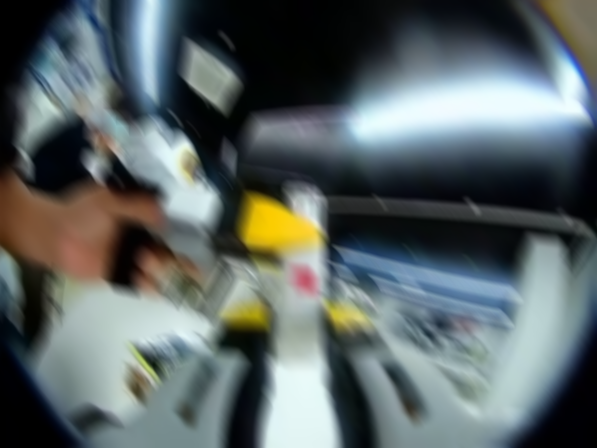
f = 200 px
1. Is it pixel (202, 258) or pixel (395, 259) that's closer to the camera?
pixel (202, 258)
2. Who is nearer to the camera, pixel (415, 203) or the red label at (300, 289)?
red label at (300, 289)
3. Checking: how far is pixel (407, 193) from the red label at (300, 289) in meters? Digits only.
2.93
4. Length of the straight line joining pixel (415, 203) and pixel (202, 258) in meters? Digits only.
3.07
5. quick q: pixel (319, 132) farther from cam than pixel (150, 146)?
yes
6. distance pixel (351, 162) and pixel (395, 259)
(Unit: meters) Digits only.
2.97
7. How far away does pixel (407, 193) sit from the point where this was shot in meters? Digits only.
2.53
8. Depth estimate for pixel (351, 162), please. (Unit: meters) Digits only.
2.72
